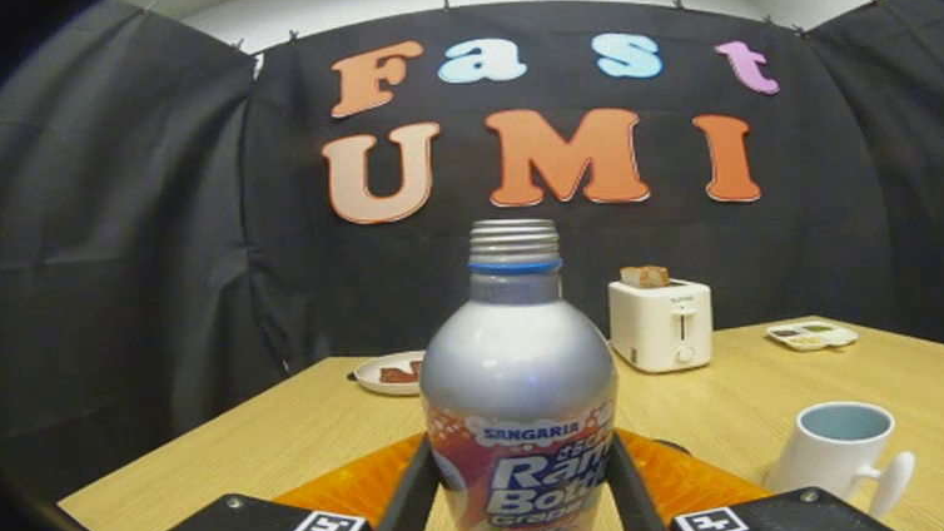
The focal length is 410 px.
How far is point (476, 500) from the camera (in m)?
0.117
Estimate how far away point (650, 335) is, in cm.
58.7
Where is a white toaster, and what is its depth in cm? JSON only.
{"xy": [659, 322], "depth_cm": 58.5}
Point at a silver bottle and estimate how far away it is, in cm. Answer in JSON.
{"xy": [517, 377], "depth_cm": 10.4}
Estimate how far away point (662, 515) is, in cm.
8.1
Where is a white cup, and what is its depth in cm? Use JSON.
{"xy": [833, 458], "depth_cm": 17.8}
